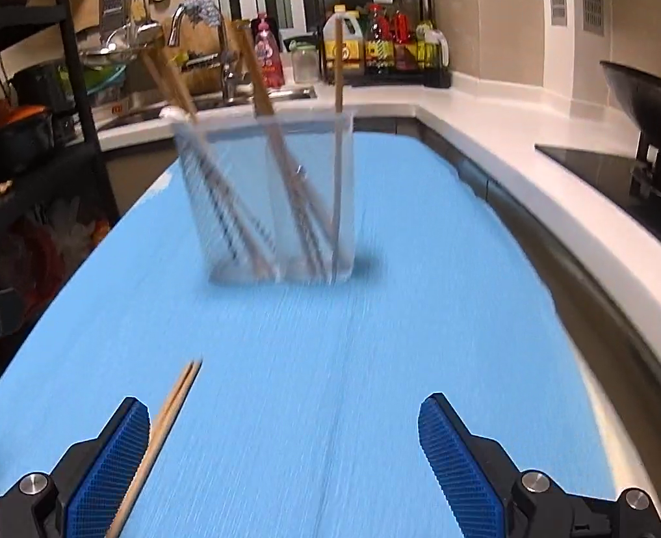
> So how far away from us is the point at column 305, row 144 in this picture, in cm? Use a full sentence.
The distance from the camera to the point at column 305, row 144 is 30.9 centimetres.
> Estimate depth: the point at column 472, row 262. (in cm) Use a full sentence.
In camera coordinates, the point at column 472, row 262 has a depth of 39.0 centimetres.
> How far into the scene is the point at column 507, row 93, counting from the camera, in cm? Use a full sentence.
Along the camera's viewing axis, the point at column 507, row 93 is 98.7 centimetres out.
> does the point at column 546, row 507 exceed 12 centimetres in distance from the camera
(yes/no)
No.
